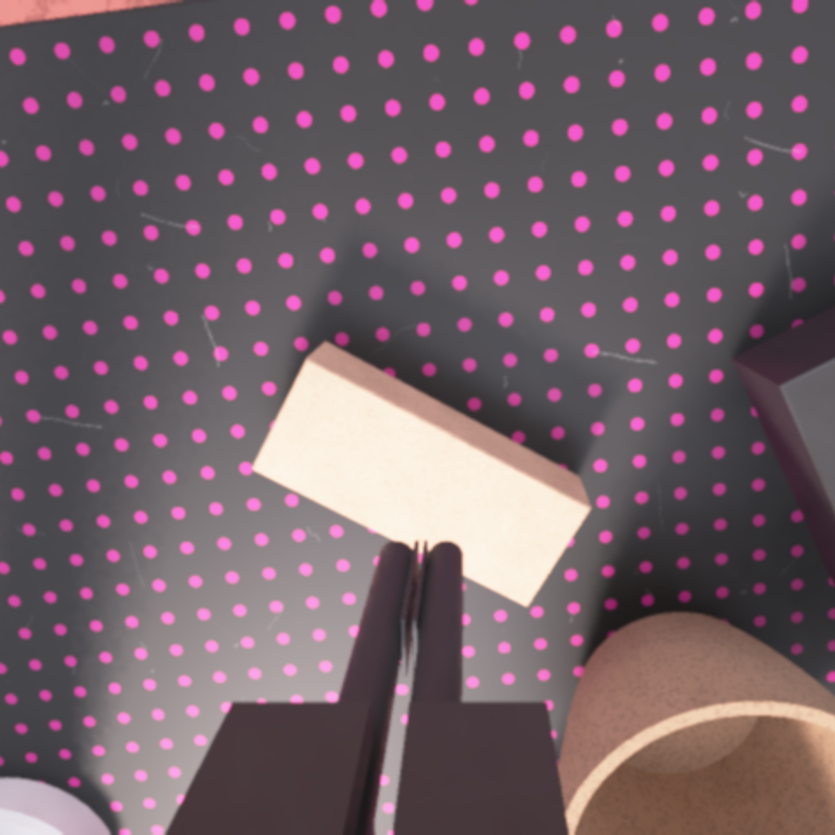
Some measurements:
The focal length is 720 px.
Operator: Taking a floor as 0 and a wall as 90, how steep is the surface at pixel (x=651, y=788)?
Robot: 71 degrees
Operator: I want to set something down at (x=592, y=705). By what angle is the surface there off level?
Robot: 78 degrees
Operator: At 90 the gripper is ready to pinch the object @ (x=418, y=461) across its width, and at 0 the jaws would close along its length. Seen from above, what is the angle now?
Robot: 29 degrees
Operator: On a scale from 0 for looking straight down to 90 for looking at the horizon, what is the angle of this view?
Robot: 17 degrees
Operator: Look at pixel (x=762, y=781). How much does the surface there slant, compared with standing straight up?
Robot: 17 degrees
